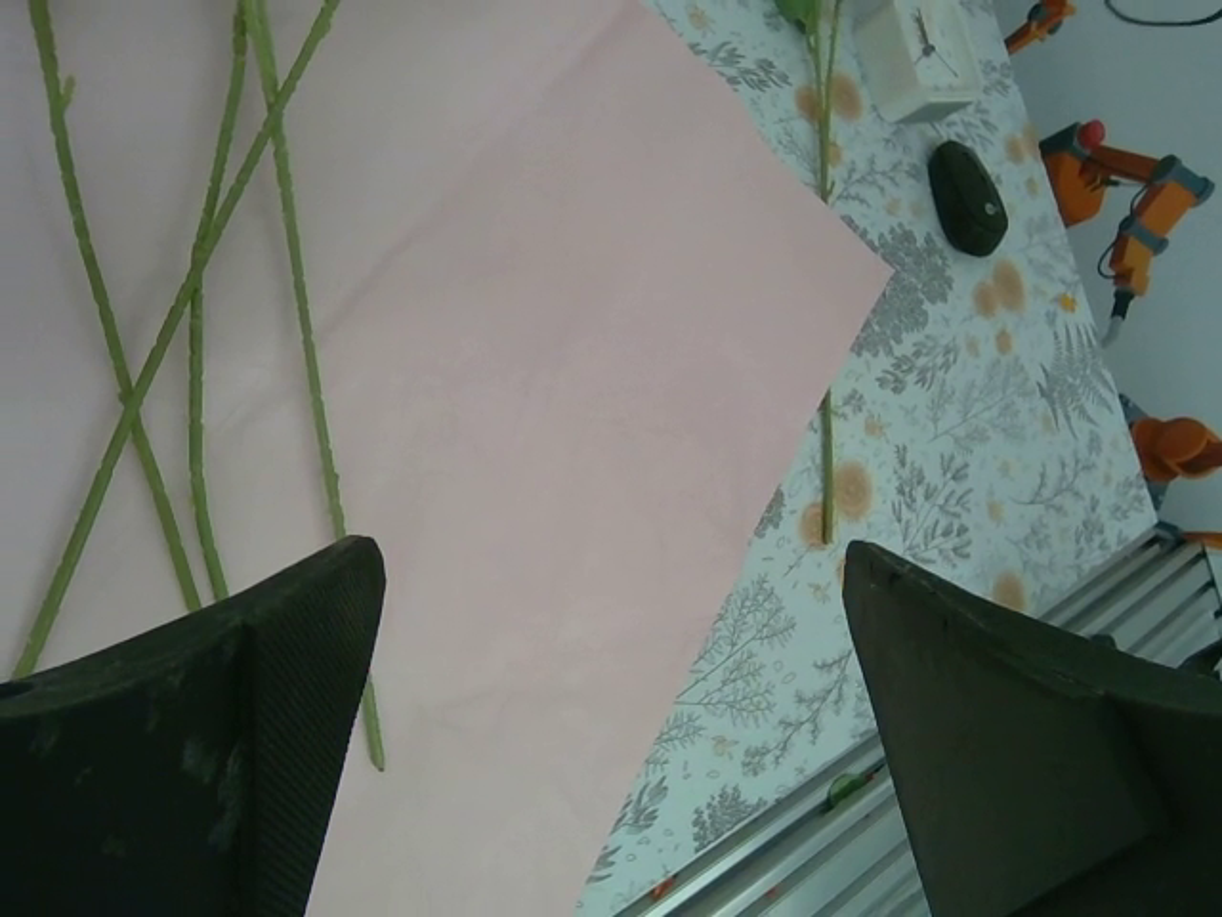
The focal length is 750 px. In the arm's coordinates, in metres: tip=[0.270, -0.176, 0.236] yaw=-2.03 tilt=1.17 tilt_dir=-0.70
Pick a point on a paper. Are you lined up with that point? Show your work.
Paper: at (592, 310)
Spot straight below the gripper: (374, 602)
Gap right in the picture ≈ 0.106 m
Gap up in the picture ≈ 0.165 m
Picture right, in the arm's axes = (cos(yaw), sin(yaw)) = (cos(-2.03), sin(-2.03)) = (-0.443, -0.896)
Picture up, in the arm's axes = (-sin(yaw), cos(yaw)) = (0.896, -0.443)
Move = gap right × picture right + gap up × picture up = 0.106 × (-0.443, -0.896) + 0.165 × (0.896, -0.443) = (0.101, -0.168) m
Target = tip + move = (0.270, -0.176) + (0.101, -0.168) = (0.371, -0.344) m
Length of the move = √(0.101² + (-0.168)²) = 0.196 m
Lined up (within 0.02 m)? 0.196 ≥ 0.02, so no
